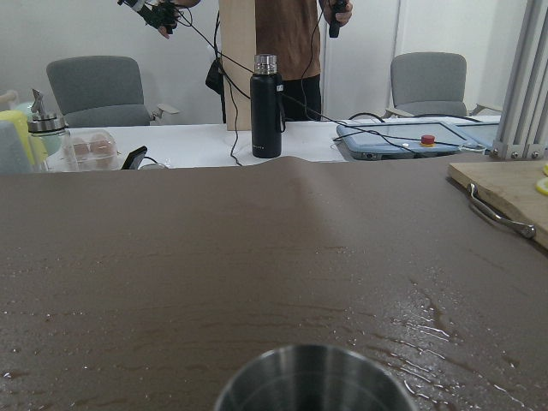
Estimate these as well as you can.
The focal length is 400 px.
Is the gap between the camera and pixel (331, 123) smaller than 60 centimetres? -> No.
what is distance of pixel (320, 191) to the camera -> That's 49.8 centimetres.
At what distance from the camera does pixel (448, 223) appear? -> Pixel (448, 223) sits about 42.1 centimetres away.
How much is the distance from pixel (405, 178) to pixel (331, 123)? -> roughly 73.7 centimetres
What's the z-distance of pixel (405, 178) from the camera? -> Somewhere near 53.6 centimetres.
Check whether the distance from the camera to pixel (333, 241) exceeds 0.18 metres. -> Yes.
